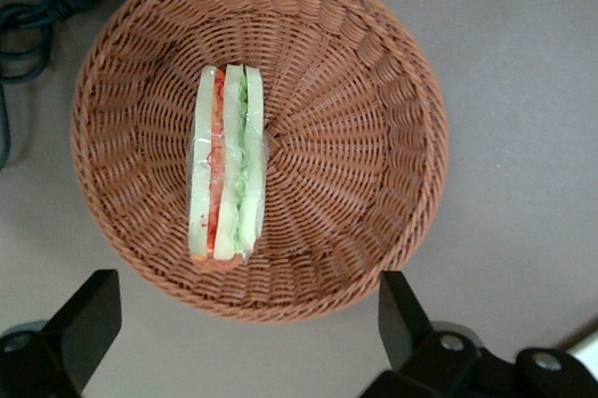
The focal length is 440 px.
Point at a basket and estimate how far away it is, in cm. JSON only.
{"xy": [357, 130], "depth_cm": 36.4}
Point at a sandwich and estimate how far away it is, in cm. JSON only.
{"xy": [228, 141], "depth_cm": 31.3}
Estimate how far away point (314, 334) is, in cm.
43.5
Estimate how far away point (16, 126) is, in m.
0.41
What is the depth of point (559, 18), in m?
0.34
